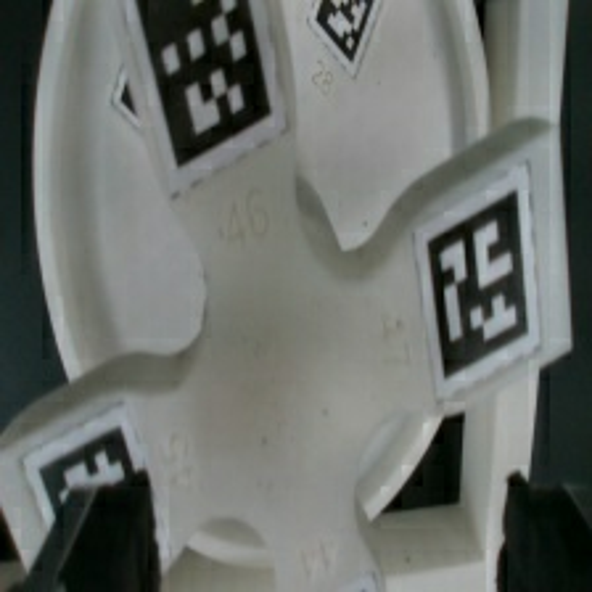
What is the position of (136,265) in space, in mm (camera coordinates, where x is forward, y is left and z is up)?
(200, 78, 7)

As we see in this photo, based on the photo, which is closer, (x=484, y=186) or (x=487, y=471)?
(x=484, y=186)

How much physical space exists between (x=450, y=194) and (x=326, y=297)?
2.8 centimetres

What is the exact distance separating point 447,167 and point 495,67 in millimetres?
117

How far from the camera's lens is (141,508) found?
0.07 m

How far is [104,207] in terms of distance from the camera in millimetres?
194

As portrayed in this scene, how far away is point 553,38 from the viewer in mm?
172

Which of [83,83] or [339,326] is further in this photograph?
[83,83]

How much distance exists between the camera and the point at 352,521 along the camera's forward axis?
10.0cm

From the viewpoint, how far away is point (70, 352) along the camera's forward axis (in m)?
0.19

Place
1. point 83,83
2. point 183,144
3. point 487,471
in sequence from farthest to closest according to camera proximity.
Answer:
1. point 487,471
2. point 83,83
3. point 183,144

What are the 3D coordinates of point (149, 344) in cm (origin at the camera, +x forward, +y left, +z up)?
(20.7, 7.5, -1.5)

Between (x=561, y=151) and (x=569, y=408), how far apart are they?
84mm

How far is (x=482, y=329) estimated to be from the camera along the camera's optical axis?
92mm

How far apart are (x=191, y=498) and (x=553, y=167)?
8.8 cm

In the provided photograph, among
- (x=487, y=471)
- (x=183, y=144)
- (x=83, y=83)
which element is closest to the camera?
(x=183, y=144)

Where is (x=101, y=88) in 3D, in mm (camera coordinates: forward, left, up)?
(185, 88, 50)

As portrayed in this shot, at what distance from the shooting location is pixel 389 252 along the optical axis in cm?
8.9

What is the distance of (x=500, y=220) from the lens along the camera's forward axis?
8.8 cm

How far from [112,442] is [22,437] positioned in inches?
0.77

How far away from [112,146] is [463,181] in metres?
0.16

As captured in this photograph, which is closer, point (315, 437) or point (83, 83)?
point (315, 437)

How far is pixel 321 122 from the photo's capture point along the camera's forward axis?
0.645 feet
